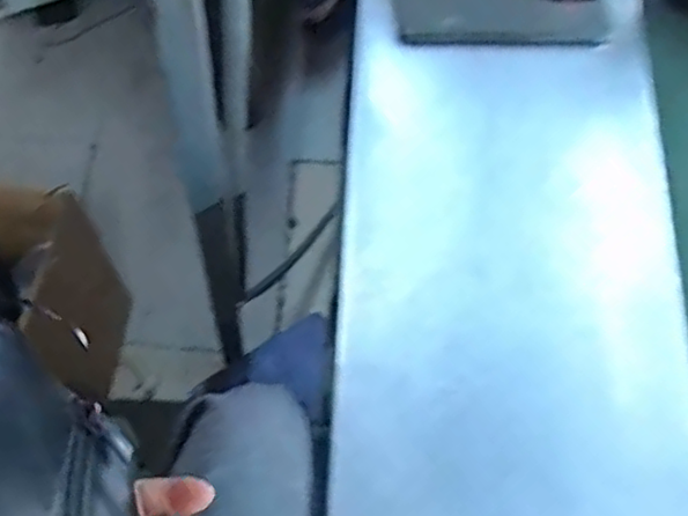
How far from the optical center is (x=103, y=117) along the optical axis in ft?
5.043

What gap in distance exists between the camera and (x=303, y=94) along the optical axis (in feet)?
4.839

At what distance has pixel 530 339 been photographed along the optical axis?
531 mm

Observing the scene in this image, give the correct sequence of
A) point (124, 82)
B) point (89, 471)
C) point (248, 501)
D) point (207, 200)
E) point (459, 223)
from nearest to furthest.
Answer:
1. point (89, 471)
2. point (248, 501)
3. point (459, 223)
4. point (207, 200)
5. point (124, 82)

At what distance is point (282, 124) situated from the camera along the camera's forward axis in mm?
1494

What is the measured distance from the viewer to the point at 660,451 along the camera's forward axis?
49.7 cm

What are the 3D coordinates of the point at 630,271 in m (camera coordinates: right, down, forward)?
(0.195, 0.009, 0.543)

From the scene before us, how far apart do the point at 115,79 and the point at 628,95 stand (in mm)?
1305

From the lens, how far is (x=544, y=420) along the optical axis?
51.0 cm

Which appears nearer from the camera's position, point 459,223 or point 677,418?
point 677,418

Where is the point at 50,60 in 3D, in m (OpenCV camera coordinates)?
(-0.651, -0.438, 1.617)

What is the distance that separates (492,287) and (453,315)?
3.5 cm

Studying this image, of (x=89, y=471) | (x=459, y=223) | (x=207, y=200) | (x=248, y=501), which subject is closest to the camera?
(x=89, y=471)

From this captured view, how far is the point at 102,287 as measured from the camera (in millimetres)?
1131

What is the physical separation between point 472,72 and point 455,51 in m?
0.023

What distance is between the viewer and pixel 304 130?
148.0 centimetres

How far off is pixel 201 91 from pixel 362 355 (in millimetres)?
222

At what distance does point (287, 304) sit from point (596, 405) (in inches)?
33.14

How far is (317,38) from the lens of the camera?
1.424 meters

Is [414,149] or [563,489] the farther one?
[414,149]

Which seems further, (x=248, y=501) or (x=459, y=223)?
(x=459, y=223)

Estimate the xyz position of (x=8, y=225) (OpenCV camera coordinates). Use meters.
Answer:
(-0.465, -0.046, 1.009)

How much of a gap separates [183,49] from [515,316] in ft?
0.955
